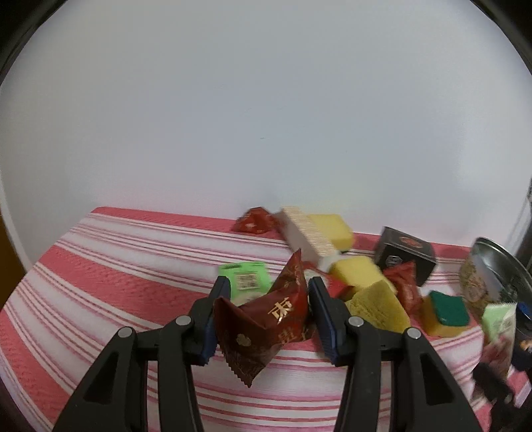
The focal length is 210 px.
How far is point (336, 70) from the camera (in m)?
0.211
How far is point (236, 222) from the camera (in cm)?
31.4
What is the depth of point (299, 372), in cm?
13.8
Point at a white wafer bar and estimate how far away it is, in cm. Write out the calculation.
Position in the image: (300, 231)
Opposite edges: (293, 250), (317, 229)
Apparent size = √((317 − 293)² + (250 − 229)²) = 32 px
Physical size ≈ 4.1 cm
Depth = focal length × physical size / apparent size = 210 × 4.1 / 32 = 26.9 cm
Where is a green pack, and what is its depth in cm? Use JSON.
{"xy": [250, 279], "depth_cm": 19.4}
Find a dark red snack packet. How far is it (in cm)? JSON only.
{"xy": [252, 332], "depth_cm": 8.3}
